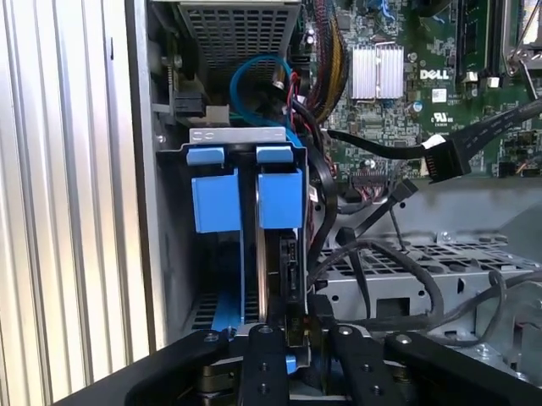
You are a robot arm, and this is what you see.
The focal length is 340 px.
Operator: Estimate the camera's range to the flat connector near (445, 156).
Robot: 12.4cm.
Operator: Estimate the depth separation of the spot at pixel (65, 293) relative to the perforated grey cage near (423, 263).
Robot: 5.6cm.
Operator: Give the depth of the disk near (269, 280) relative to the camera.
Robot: 16.8cm.
